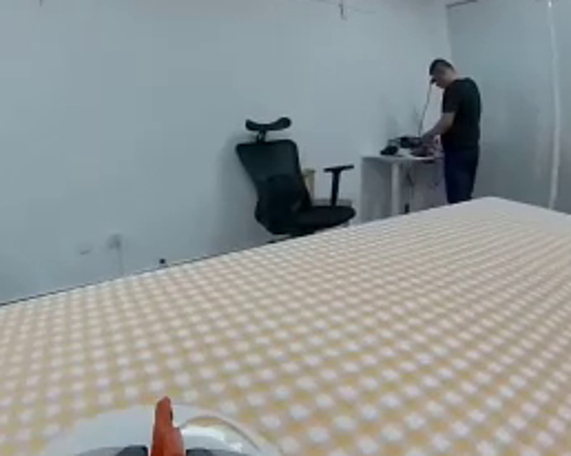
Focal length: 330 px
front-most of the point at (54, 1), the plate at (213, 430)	The plate at (213, 430).
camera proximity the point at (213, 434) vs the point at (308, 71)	The point at (213, 434).
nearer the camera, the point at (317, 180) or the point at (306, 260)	The point at (306, 260).
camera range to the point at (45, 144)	170 cm.
